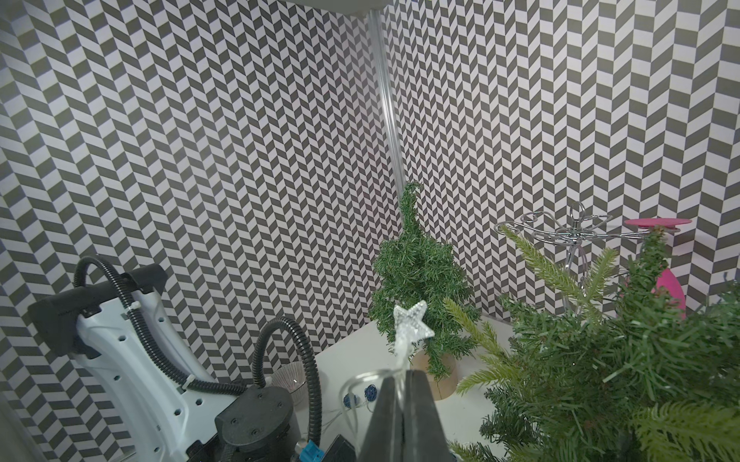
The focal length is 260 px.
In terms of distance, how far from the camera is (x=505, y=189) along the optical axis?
0.64 metres

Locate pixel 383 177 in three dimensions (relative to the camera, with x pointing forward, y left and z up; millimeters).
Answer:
(961, -31, 195)

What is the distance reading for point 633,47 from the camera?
41.3 centimetres

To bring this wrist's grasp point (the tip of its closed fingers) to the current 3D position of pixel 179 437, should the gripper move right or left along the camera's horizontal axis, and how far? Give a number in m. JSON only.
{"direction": "left", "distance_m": 0.205}

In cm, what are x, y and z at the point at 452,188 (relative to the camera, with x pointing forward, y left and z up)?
(76.5, -22.7, 12.4)

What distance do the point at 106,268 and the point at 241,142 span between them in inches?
17.75

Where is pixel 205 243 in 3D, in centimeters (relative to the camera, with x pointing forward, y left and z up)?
(65.0, 42.9, -2.2)

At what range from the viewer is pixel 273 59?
2.261 feet

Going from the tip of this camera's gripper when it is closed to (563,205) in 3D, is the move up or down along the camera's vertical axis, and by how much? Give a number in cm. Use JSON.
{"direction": "up", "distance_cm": 10.7}

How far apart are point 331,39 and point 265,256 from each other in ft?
2.08

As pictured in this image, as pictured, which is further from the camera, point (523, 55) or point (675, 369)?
point (523, 55)

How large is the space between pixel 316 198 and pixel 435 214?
1.259 feet

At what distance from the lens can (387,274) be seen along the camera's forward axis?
0.50 m

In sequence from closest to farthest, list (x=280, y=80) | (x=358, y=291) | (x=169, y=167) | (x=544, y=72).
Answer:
(x=544, y=72), (x=169, y=167), (x=280, y=80), (x=358, y=291)

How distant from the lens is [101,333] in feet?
0.90

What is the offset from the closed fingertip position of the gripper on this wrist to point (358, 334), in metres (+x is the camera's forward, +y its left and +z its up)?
(0.728, 0.055, -0.249)

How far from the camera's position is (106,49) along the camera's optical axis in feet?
1.67

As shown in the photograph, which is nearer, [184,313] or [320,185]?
[184,313]

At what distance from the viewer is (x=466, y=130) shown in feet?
2.21

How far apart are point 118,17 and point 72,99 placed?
0.568 feet

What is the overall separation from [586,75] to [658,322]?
0.48 metres

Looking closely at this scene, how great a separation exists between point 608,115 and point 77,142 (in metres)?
0.99

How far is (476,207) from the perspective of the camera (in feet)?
2.34

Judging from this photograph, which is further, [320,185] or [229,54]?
[320,185]

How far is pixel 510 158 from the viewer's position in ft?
1.99

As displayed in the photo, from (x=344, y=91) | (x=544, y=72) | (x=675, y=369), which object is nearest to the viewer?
(x=675, y=369)

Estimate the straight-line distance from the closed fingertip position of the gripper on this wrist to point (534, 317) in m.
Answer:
0.19
